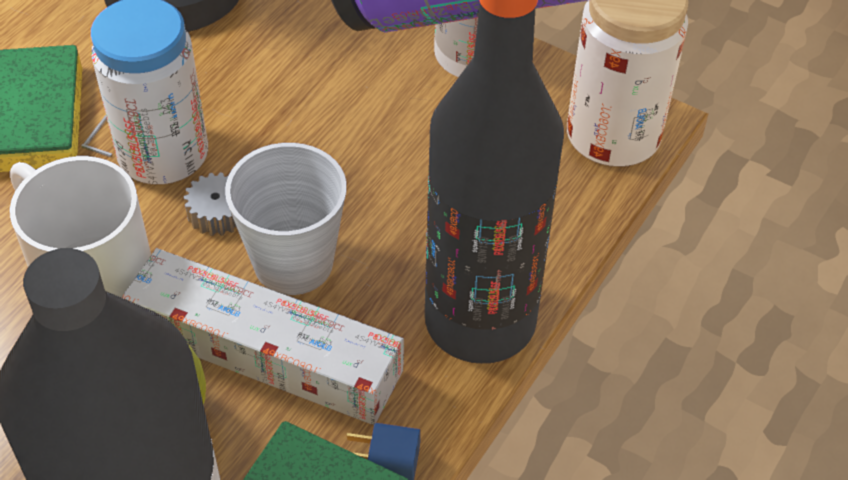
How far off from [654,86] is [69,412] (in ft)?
1.662

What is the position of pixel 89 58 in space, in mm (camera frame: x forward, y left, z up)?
(1049, 262, 142)

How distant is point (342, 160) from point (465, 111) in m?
0.277

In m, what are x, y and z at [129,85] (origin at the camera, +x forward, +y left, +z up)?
(0.885, 0.194, 0.102)

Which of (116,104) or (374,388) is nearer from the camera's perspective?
(374,388)

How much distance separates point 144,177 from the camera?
0.959 meters

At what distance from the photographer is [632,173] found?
0.985m

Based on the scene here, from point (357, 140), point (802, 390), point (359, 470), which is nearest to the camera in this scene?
point (359, 470)

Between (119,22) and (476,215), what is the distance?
0.969ft

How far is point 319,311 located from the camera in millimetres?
857

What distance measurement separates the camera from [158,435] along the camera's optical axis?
577 millimetres

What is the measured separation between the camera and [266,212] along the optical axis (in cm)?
91.9

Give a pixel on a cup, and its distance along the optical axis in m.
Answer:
[288, 204], 0.923 m

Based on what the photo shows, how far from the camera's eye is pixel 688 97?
2.318 m

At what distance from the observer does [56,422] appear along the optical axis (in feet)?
1.840

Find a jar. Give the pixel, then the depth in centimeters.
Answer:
[149,90], 88.9 centimeters

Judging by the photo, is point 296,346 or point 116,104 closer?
point 296,346

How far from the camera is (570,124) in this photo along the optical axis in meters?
0.987

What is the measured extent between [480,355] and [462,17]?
0.222 m
